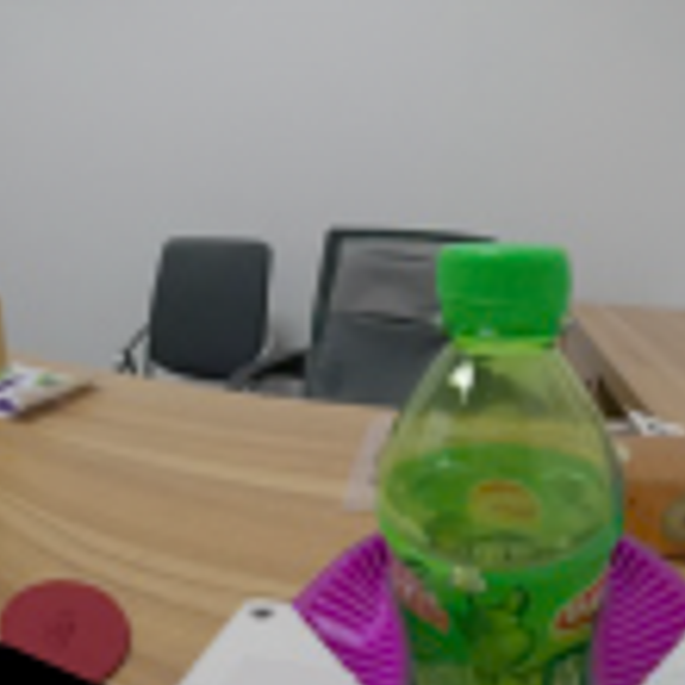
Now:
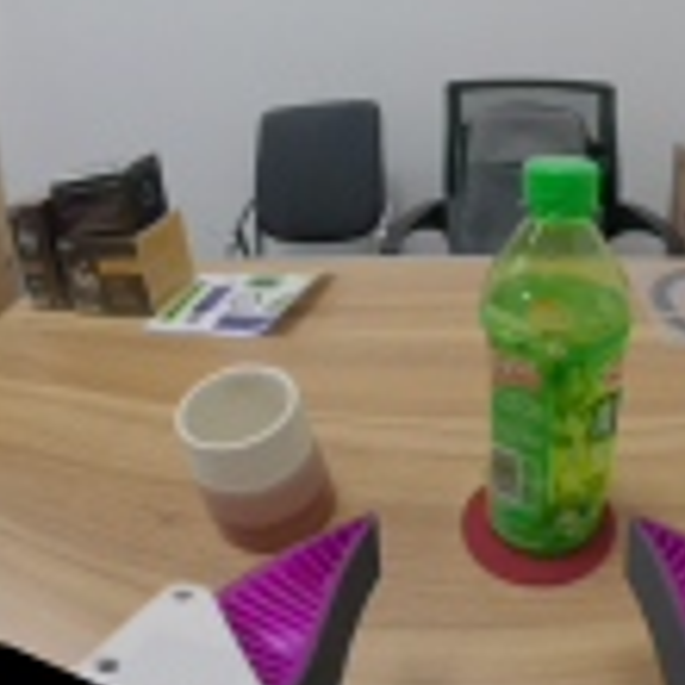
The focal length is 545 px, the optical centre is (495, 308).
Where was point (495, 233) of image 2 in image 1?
[349, 383]
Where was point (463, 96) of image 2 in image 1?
[344, 244]
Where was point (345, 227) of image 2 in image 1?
[223, 365]
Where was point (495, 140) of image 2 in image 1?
[356, 288]
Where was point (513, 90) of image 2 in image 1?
[392, 240]
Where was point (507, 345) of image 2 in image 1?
moved
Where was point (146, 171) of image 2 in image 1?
out of view
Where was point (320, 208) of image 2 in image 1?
[202, 343]
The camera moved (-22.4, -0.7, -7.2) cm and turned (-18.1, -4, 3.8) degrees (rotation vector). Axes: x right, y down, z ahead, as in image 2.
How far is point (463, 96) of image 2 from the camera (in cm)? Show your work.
Same point in image 1: (344, 244)
Lens distortion: too large to triangulate
Depth ≈ 122.6 cm
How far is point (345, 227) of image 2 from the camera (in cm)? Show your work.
Same point in image 1: (223, 365)
Lens distortion: too large to triangulate
Depth ≈ 140.3 cm
